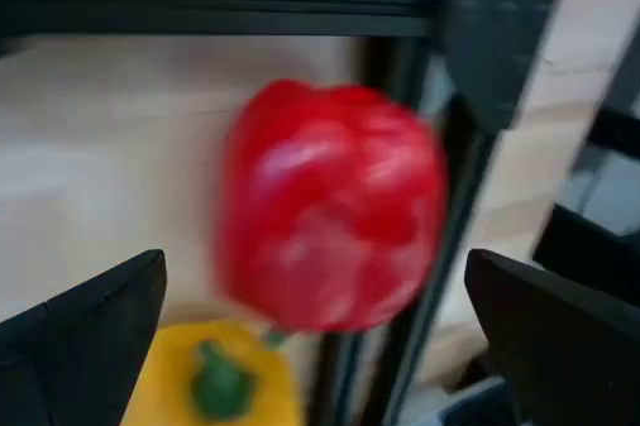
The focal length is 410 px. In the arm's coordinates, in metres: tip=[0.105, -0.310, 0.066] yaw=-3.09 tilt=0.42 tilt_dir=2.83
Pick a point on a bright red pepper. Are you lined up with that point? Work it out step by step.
Bright red pepper: at (328, 205)
Where the gripper would land: (303, 242)
Error right in the image ≈ 0.008 m
Error up in the image ≈ 0.011 m
Image right, in the arm's axes = (cos(yaw), sin(yaw)) = (cos(-3.09), sin(-3.09)) = (-0.999, -0.052)
Image up, in the arm's axes = (-sin(yaw), cos(yaw)) = (0.052, -0.999)
Move = error right * image right + error up * image up = 0.008 * (-0.999, -0.052) + 0.011 * (0.052, -0.999) = (-0.007, -0.011) m
Goal = tip + move = (0.105, -0.310) + (-0.007, -0.011) = (0.098, -0.321) m
Distance to move = sqrt((-0.007)^2 + (-0.011)^2) = 0.013 m
Lined up (within 0.02 m)? 0.013 < 0.02, so yes
